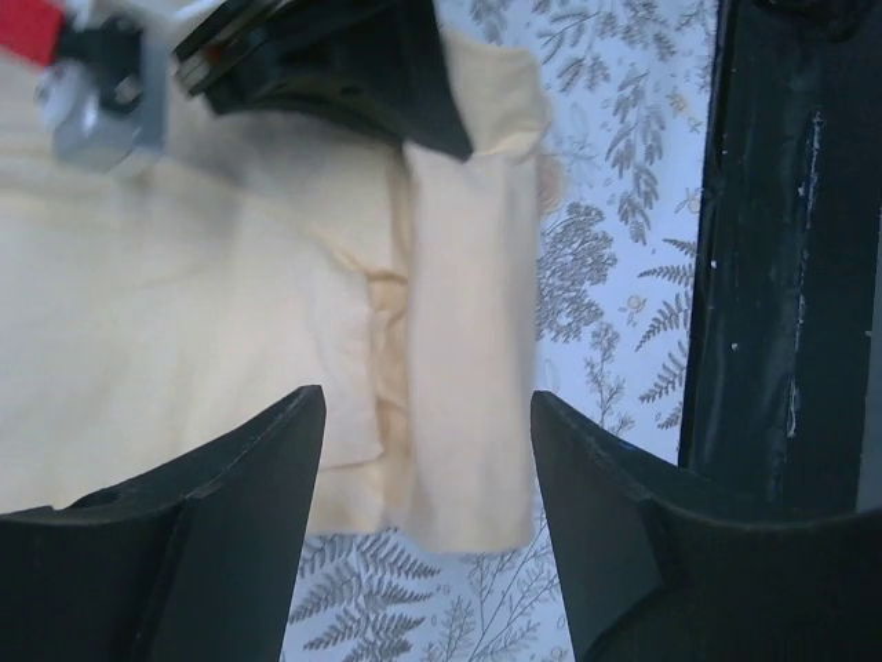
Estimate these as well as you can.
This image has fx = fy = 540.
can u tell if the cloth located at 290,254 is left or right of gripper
left

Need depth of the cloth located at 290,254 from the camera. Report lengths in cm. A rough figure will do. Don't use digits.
twenty-seven centimetres

